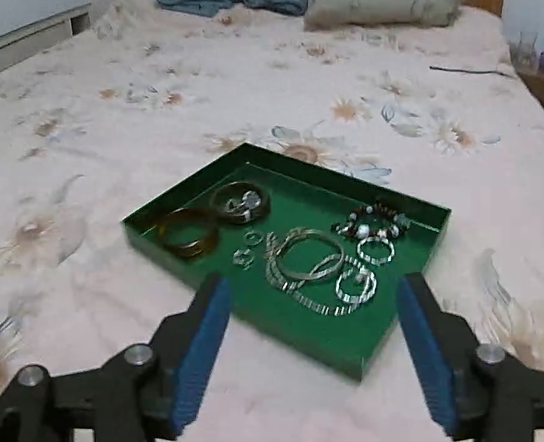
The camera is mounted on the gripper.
Input: From where the camera sits, does the green tray at x=251, y=154 lie nearer than the point at x=377, y=290? True or false?
Output: False.
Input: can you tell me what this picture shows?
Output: a gripper is facing a shallow green tray of assorted jewelry that sits on a bed with a pale floral sheet.
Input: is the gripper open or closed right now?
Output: it's open
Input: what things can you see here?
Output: a green tray holding bracelets, rings and beaded jewelry, a floral bed sheet, a pillow, some blue fabric and two gripper fingers.
Input: dist the point at x=377, y=290 to the green tray at x=251, y=154? I need it in mm. No need to be exact.
Output: 279
